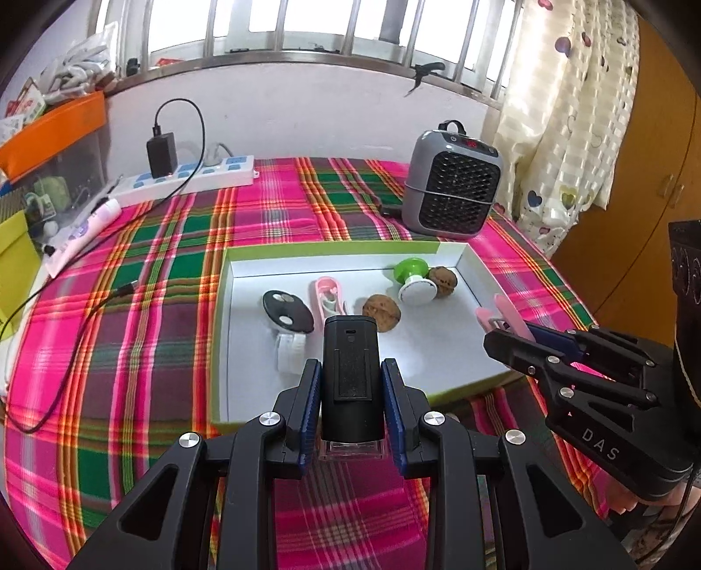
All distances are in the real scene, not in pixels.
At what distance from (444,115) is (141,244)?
2.171 ft

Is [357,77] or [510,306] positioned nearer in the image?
[510,306]

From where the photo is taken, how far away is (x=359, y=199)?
0.37 metres

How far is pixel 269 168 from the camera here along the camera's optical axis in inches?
16.30

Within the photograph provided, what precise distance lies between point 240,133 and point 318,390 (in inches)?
21.27

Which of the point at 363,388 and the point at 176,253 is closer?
the point at 363,388

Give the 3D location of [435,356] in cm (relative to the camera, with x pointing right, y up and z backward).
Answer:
(6.8, -4.7, -20.6)

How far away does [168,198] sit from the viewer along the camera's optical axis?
0.30 m

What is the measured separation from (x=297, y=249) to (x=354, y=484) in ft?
0.60

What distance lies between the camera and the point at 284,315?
0.19 m

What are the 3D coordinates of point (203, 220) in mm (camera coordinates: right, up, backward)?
(-181, 95, -286)

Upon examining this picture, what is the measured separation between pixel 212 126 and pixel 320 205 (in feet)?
1.08

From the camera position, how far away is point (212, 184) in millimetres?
337

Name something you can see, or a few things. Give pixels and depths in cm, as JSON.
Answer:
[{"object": "grey heater", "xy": [454, 193], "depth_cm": 27.5}, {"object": "pink clip", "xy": [327, 298], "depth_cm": 21.4}, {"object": "green-and-white knob", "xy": [414, 281], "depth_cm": 21.6}, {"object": "power strip", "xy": [219, 175], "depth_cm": 33.3}, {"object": "white roll", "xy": [289, 349], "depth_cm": 16.3}]

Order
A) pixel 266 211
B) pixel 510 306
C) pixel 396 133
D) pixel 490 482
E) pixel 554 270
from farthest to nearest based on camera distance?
pixel 396 133
pixel 554 270
pixel 266 211
pixel 510 306
pixel 490 482

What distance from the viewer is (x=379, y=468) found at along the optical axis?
144 mm

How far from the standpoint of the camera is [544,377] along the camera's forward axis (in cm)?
10.4

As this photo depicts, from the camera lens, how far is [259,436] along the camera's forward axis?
69 millimetres
